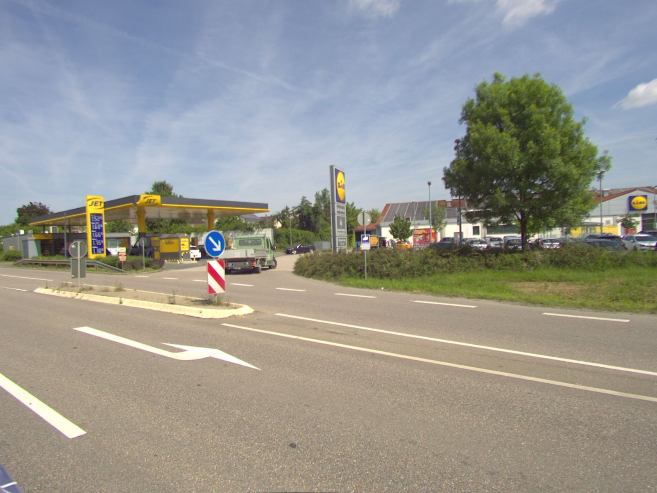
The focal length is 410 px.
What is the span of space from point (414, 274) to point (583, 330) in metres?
9.43

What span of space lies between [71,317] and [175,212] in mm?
32930

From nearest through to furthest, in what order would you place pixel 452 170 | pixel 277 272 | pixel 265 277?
pixel 452 170 → pixel 265 277 → pixel 277 272

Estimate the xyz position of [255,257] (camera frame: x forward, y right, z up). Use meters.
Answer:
(21.69, -3.94, -0.58)

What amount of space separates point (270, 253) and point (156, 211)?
722 inches

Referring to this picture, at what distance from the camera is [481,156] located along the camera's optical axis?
16.3 m

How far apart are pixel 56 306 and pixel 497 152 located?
15.8 meters

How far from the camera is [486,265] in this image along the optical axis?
16.6 m

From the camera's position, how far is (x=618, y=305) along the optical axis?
32.4 ft

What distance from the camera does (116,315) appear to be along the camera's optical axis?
9.14 meters

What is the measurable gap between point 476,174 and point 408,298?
717 centimetres

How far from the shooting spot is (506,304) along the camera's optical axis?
1095 cm

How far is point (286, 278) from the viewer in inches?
810

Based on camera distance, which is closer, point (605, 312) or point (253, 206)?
point (605, 312)

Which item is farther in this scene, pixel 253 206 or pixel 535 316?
pixel 253 206

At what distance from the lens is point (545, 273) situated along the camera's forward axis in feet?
48.0

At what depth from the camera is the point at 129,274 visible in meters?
24.6

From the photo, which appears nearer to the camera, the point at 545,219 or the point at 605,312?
the point at 605,312

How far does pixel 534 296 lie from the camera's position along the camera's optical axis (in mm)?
12961

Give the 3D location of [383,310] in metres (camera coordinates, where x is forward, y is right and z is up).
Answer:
(9.84, 1.29, -1.48)

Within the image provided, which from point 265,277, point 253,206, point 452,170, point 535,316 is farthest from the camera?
point 253,206

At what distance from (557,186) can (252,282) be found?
1265cm

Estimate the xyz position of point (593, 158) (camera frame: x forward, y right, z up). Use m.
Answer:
(16.76, 10.31, 3.33)
